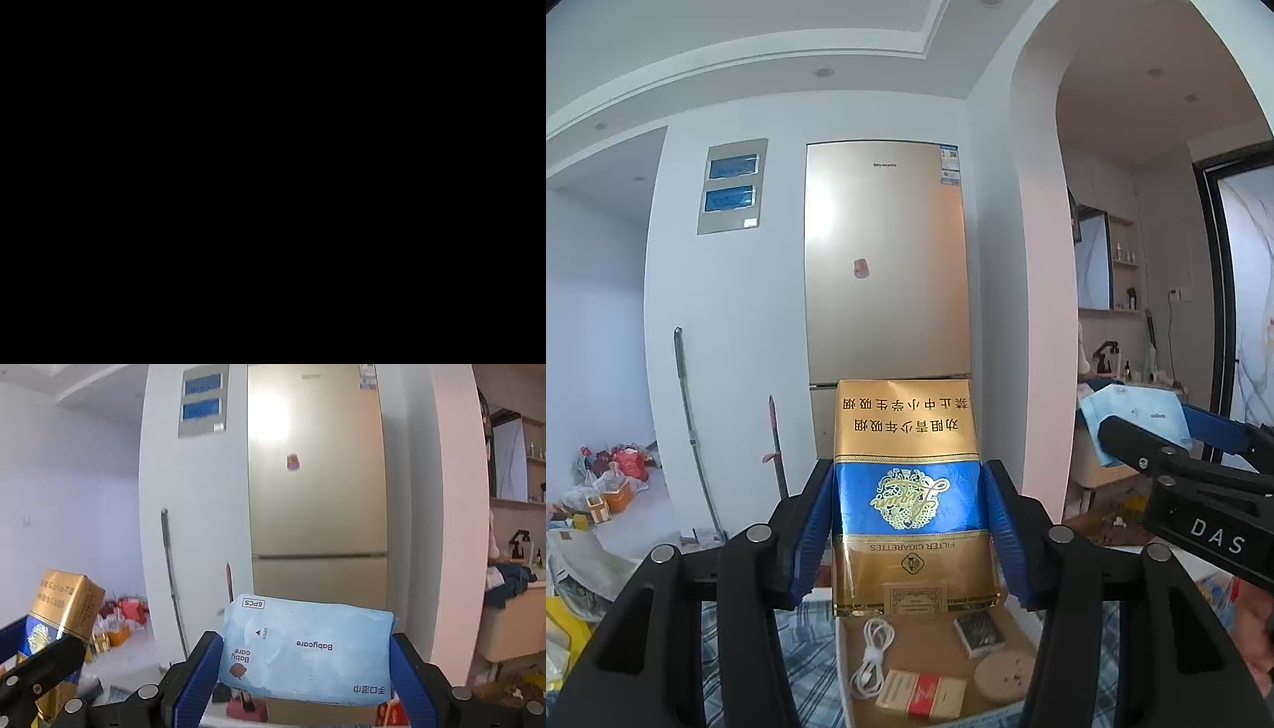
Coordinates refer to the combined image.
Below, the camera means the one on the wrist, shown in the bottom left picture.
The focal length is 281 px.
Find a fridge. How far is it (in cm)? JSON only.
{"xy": [317, 486], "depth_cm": 99.6}
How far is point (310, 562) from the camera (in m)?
1.044
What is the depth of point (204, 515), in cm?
157.8
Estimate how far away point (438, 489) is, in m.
1.070
